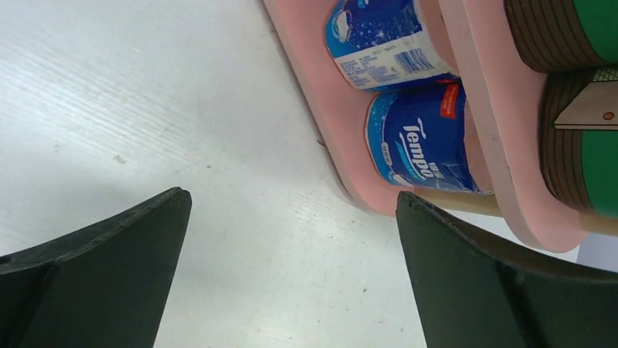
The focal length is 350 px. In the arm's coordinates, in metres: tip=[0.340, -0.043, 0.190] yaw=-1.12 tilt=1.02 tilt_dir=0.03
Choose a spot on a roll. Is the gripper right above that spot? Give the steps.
Roll: at (596, 99)
Where the gripper would land: (181, 177)
Offset right in the image: about 0.187 m
Offset up in the image: about 0.054 m
Image right, in the arm's axes = (cos(yaw), sin(yaw)) = (cos(-1.12), sin(-1.12)) = (0.436, -0.900)
Image up, in the arm's axes = (-sin(yaw), cos(yaw)) = (0.900, 0.436)
Move = offset right * image right + offset up * image up = 0.187 * (0.436, -0.900) + 0.054 * (0.900, 0.436) = (0.130, -0.145) m
Goal = tip + move = (0.340, -0.043) + (0.130, -0.145) = (0.470, -0.188) m
Distance to move = sqrt(0.130^2 + (-0.145)^2) = 0.195 m
Lined up (within 0.02 m)? 0.195 >= 0.02, so no
